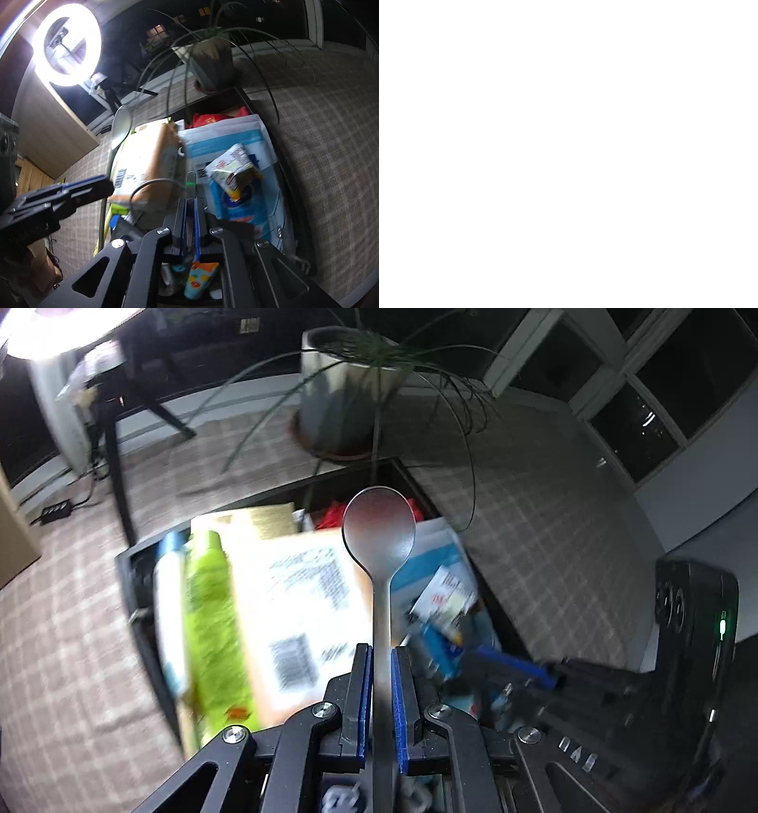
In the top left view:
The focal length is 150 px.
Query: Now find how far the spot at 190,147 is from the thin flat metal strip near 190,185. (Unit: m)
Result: 0.064m
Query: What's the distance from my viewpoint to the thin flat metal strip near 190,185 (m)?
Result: 0.140m
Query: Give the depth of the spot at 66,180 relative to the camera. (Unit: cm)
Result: 47.6cm
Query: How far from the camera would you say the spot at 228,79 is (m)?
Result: 0.299m
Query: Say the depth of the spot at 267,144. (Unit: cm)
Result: 16.7cm
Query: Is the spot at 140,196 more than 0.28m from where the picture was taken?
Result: Nope
